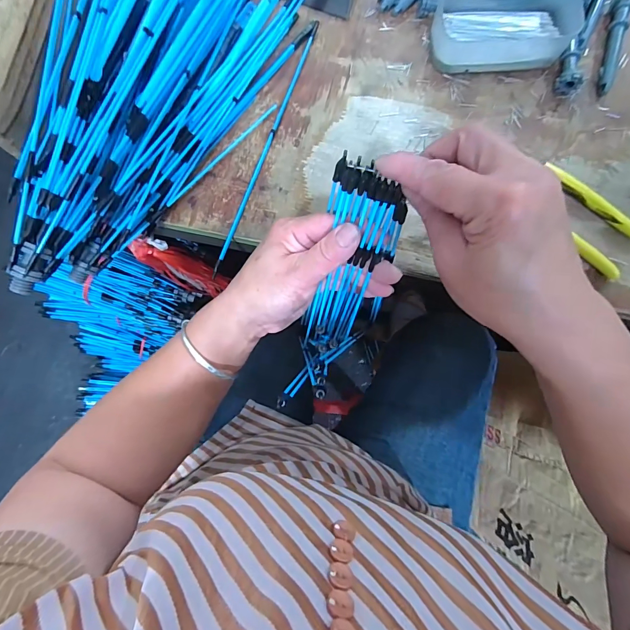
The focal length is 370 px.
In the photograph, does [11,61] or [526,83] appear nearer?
[11,61]

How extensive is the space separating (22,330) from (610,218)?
4.902ft

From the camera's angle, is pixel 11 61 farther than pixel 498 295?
Yes

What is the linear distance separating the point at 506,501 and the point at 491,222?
2.065 ft

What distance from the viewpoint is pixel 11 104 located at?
10.42 inches

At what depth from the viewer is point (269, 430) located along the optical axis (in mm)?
443

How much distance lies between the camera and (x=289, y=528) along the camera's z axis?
0.201 meters

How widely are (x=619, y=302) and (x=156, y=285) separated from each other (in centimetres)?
66.2

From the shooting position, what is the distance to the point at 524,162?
16.4 cm

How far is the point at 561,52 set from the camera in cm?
33.0

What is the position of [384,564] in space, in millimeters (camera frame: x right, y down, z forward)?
(35, 126, 194)

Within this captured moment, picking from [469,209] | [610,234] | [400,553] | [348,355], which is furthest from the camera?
[348,355]

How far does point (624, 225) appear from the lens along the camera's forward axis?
0.314m

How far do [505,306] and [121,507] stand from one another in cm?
28.2

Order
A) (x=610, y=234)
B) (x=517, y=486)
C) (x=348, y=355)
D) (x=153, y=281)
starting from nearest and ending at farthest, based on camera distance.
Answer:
(x=610, y=234) < (x=517, y=486) < (x=153, y=281) < (x=348, y=355)

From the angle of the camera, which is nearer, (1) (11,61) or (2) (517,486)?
(1) (11,61)

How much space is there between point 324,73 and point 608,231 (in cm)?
29.7

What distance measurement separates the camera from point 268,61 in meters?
0.340

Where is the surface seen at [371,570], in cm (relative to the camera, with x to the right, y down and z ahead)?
(2.8, 12.7, 19.0)

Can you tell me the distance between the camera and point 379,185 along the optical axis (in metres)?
0.208

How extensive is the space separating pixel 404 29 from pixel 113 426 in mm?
437

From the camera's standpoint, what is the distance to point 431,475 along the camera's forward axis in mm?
415

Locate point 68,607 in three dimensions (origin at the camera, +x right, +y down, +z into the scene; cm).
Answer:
(-10.2, 12.1, 15.7)
